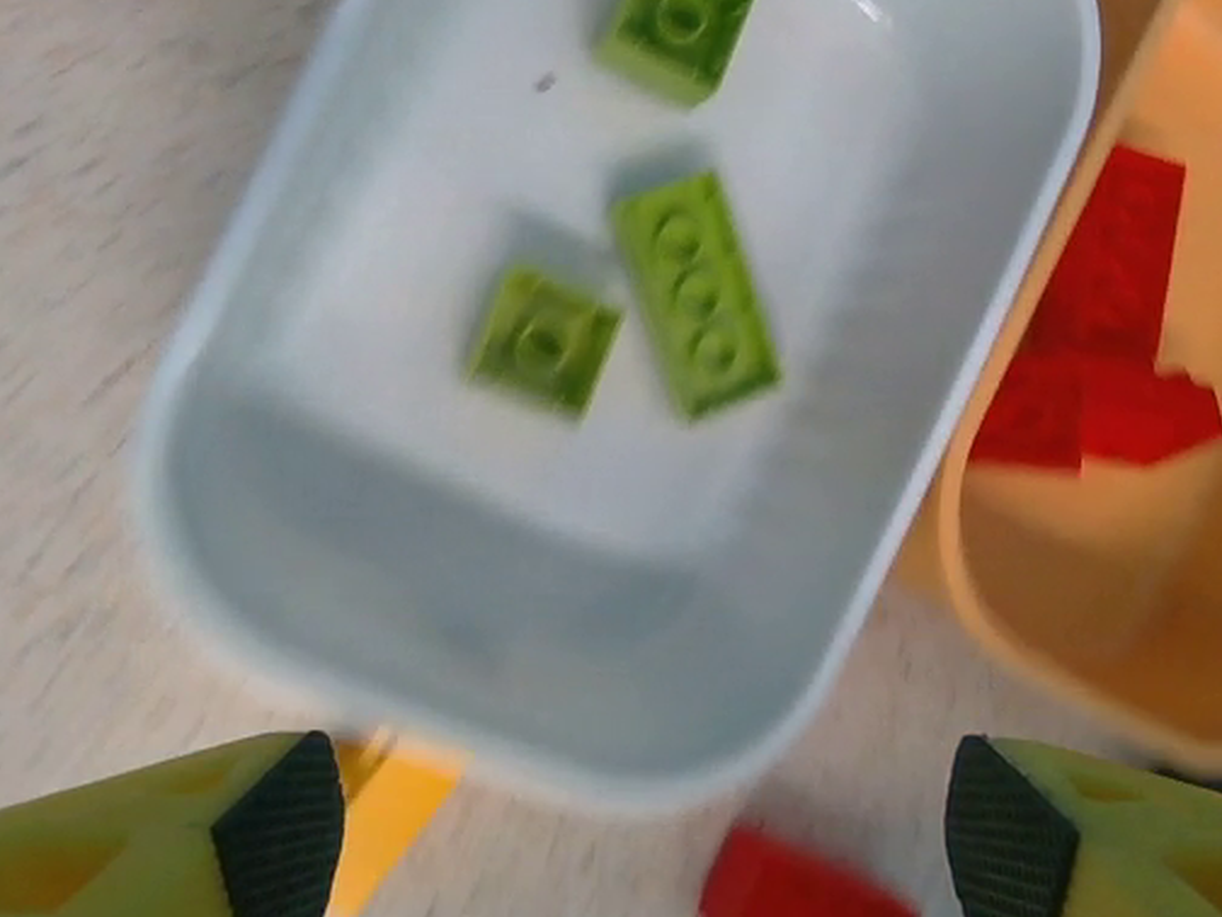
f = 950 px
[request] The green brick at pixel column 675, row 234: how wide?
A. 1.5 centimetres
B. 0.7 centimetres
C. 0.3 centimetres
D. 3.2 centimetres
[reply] D
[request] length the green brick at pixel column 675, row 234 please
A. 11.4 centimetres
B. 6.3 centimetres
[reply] B
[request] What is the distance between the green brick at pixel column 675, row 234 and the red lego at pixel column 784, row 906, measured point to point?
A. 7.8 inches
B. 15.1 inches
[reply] A
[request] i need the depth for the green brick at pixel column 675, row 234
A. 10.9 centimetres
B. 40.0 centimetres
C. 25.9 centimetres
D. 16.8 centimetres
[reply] C
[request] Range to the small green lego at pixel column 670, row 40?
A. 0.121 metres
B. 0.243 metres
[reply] B
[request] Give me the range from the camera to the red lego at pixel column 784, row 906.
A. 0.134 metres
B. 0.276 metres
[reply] B
